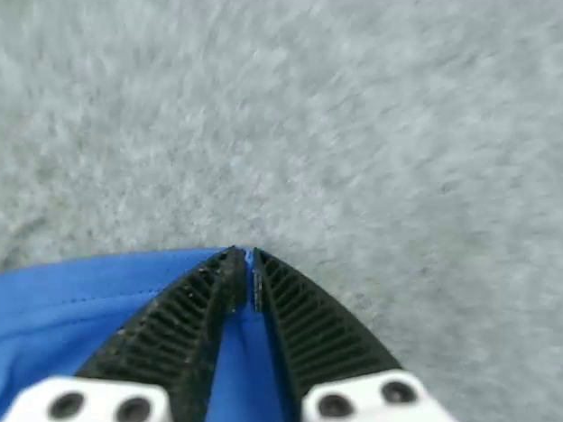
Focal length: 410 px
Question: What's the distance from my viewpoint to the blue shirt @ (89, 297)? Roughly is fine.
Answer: About 5 in

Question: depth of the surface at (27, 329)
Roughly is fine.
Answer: About 5 in

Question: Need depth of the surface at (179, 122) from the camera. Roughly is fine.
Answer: About 6 in

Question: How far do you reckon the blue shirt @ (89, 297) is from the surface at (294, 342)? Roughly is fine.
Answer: About 3 in

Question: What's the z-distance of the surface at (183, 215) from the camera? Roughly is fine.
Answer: About 6 in

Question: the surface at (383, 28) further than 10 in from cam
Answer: No

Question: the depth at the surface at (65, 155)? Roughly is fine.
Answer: About 5 in

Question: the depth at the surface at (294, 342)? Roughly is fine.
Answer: About 4 in

